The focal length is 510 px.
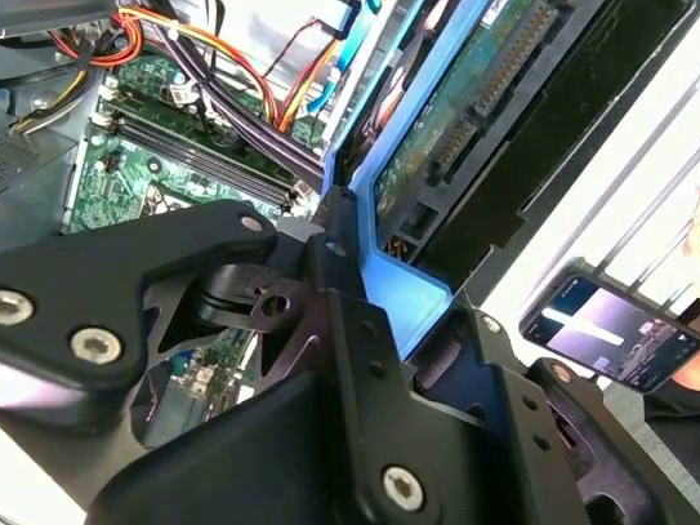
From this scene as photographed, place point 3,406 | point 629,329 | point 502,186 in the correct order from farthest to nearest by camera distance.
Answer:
point 629,329 > point 502,186 > point 3,406

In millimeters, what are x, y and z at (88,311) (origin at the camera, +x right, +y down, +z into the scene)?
(-36, 7, 70)

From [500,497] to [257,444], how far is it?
0.038 metres

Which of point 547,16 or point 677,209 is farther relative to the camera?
point 677,209

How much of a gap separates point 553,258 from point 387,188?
0.334m

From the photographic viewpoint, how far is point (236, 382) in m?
0.470

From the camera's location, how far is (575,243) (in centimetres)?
43.0

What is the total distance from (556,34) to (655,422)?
2.011 feet

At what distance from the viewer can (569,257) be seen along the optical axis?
0.437 m

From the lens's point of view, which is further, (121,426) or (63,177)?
(63,177)

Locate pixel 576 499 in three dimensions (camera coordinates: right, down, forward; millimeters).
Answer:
(35, 36, 76)

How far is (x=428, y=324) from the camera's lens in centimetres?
13.2

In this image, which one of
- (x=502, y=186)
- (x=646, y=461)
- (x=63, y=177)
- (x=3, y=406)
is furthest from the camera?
(x=63, y=177)

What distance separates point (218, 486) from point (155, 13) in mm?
265

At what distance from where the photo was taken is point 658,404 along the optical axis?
58.1cm

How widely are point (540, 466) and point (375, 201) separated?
91 millimetres

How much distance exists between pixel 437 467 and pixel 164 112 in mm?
336

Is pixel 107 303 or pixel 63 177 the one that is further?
pixel 63 177

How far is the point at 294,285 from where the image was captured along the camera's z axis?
11.0 centimetres

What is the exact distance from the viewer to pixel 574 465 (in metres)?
0.106

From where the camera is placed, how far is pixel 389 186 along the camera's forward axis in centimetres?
14.5

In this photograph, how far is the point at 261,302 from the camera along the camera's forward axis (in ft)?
0.355

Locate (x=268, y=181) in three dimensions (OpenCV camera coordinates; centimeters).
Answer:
(-6.0, -6.0, 37.9)
